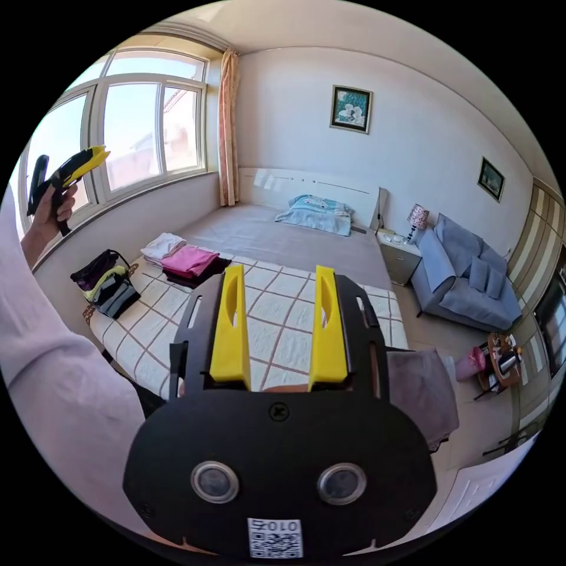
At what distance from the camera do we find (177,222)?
1587 mm

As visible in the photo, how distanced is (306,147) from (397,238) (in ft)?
5.855

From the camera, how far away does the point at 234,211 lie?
2.077 metres

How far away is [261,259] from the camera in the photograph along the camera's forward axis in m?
1.252

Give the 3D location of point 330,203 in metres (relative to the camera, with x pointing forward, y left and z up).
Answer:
(1.978, -0.637, 1.123)

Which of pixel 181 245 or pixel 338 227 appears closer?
pixel 181 245

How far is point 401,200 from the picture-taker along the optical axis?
1.769 metres

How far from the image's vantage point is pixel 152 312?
2.533 feet

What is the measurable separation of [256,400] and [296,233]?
1740mm

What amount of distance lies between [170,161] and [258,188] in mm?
1317

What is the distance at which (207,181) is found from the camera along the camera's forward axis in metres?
1.792

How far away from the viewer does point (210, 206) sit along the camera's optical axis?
2018 millimetres

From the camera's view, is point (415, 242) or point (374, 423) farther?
point (415, 242)

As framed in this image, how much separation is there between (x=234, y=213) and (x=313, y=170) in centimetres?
124.0

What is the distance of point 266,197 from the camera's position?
7.447ft

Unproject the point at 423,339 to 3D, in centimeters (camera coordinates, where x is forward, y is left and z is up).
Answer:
(147.4, -167.3, -61.0)

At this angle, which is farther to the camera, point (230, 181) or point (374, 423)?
point (230, 181)

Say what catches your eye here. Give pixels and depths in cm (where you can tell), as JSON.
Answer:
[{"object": "lamp", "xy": [418, 217], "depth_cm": 163.0}, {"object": "dark brownish garment", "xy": [203, 277]}, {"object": "checked quilt", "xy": [283, 342], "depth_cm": 70.6}, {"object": "blue sofa", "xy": [464, 277]}, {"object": "light blue blanket", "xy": [316, 214], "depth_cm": 182.6}, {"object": "small table", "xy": [494, 366]}]
